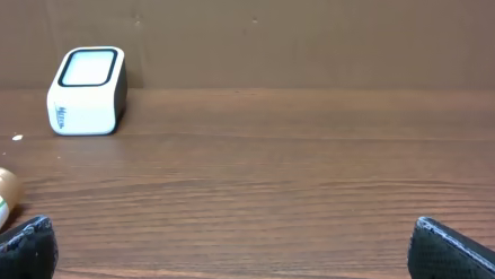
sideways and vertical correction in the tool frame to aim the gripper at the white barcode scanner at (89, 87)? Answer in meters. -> 0.192 m to the left, 0.115 m down.
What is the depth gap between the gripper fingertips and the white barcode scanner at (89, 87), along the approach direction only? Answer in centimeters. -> Roughly 38.2 cm.
